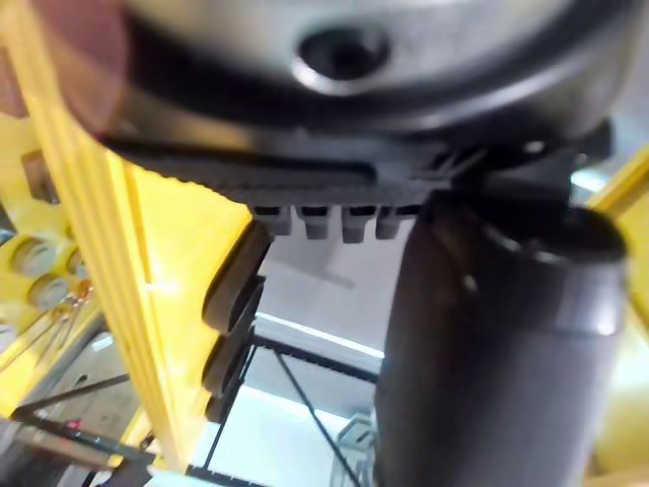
Query: Could you estimate how far the spot at (541, 273) is from the camera in mm?
Result: Roughly 39 mm
Query: The spot at (523, 418) or the spot at (54, 87), which one's closer?
Result: The spot at (523, 418)
Query: Hey, which is nearer the camera, the spot at (21, 42) or the spot at (320, 201)?
Result: The spot at (320, 201)
Query: Find out if the spot at (313, 217) is farther than 200 mm from the camera
Result: No
Query: What's the distance to the spot at (132, 149) from the camera position in mm?
Result: Roughly 52 mm
Query: Any idea how far the spot at (132, 149) is from the spot at (21, 42) in mm?
Result: Roughly 168 mm
